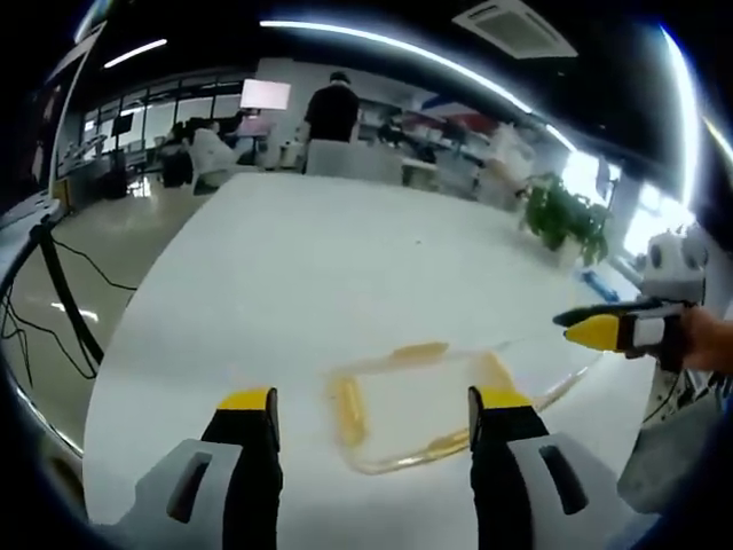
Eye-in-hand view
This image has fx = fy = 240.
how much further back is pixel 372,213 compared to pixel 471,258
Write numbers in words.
four inches

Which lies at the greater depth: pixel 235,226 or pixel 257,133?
pixel 257,133

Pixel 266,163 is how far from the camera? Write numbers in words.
one hundred thirty-seven inches

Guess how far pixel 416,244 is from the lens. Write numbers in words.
twenty-one inches

